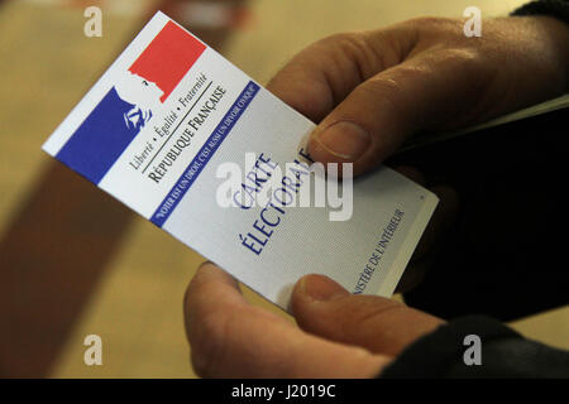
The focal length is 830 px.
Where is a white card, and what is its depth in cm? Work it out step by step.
Location: (218, 134)
Opposite edges: (92, 89), (403, 267)
Apparent size = √((403 - 92)² + (267 - 89)²) = 358 px
Real size ≈ 14.2 cm
Distance = focal length × real size / apparent size = 830 × 14.2 / 358 = 32.9 cm
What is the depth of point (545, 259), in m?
0.41
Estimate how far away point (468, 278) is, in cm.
42.4
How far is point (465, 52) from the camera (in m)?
0.38
